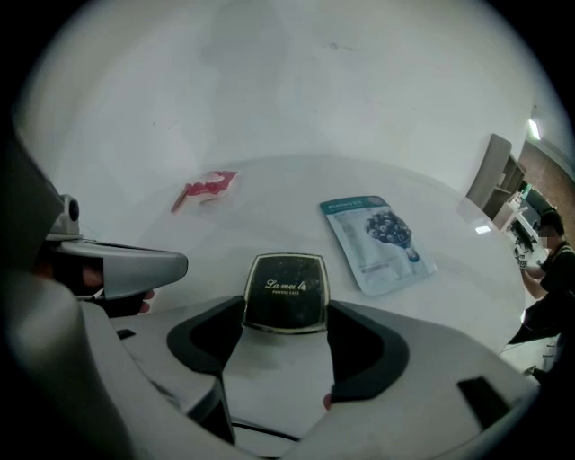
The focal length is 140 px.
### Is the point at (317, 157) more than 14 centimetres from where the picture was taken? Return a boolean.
true

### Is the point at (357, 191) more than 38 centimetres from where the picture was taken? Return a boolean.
false

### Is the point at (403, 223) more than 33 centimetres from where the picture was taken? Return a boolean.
false

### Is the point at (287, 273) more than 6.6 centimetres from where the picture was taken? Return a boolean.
true

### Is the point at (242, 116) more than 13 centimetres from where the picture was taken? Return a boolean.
true

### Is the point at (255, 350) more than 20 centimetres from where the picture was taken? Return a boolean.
false

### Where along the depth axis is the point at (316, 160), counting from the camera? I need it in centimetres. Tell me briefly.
About 33.5 centimetres.

